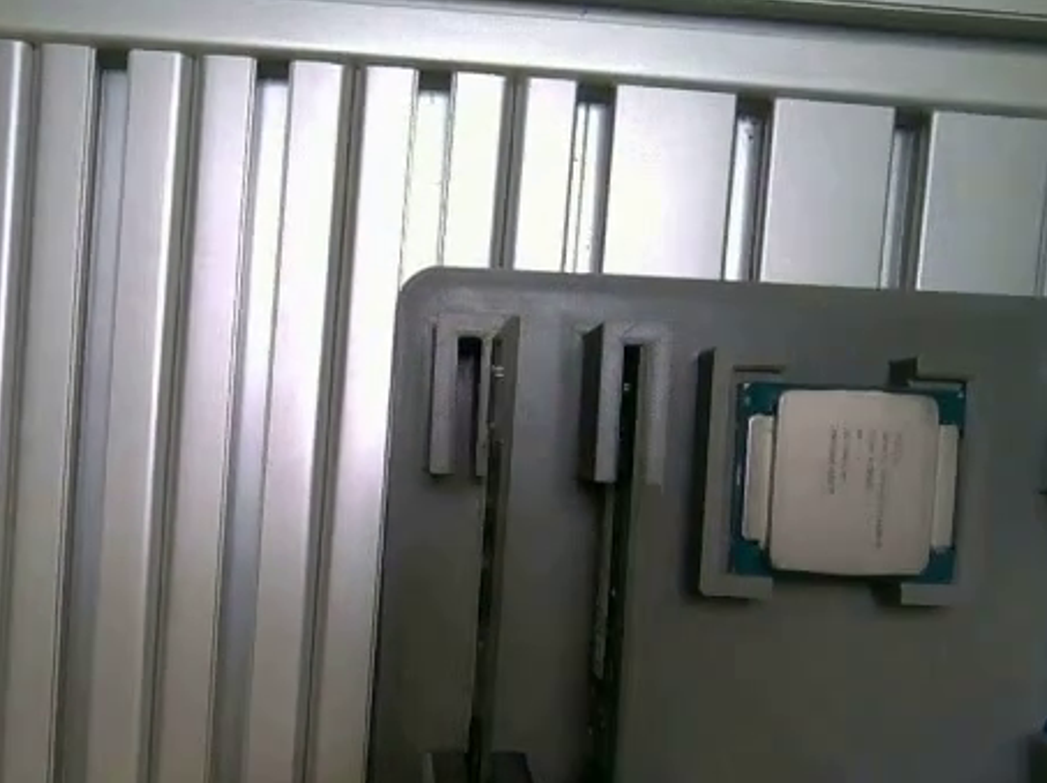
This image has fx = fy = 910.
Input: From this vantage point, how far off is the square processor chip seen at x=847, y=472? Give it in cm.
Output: 21 centimetres
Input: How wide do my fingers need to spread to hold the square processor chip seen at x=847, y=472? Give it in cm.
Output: 5 centimetres
